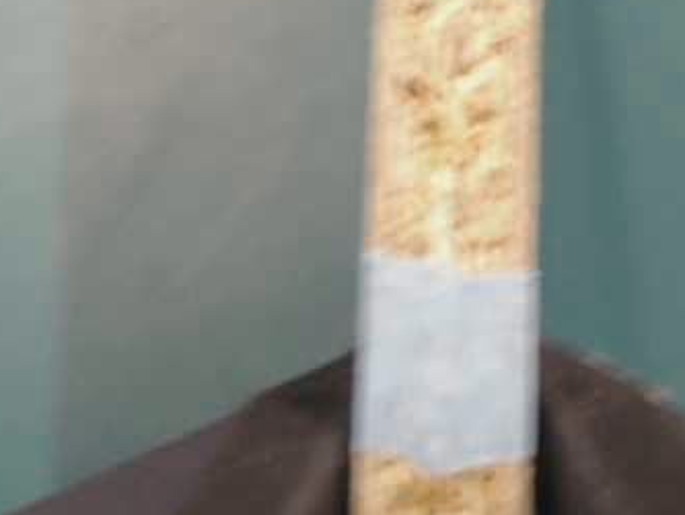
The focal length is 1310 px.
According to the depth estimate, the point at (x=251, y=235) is 18.9 cm from the camera.
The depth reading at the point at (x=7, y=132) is 19.9 cm.
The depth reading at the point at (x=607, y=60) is 19.5 cm.
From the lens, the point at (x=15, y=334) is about 18.6 cm away.
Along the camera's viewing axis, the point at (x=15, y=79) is 20.3 cm out.
